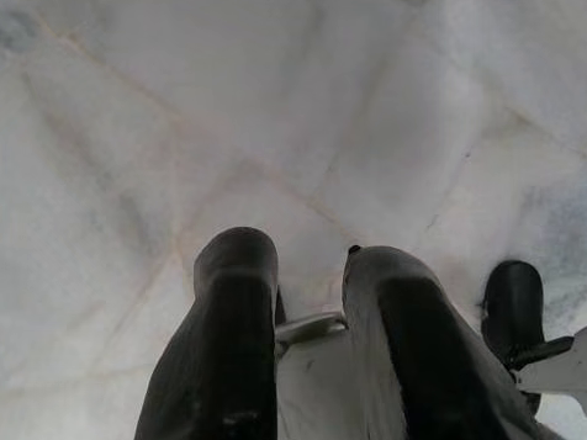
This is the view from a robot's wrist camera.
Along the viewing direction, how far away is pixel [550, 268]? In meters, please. About 0.648 meters.
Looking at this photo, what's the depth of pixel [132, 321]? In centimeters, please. About 60.9 centimeters.
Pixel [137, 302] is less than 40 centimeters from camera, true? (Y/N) N.
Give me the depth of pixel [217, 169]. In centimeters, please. About 61.6 centimeters.
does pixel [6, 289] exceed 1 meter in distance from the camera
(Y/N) N.
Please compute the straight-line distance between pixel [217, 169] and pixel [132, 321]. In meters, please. About 0.216 meters.
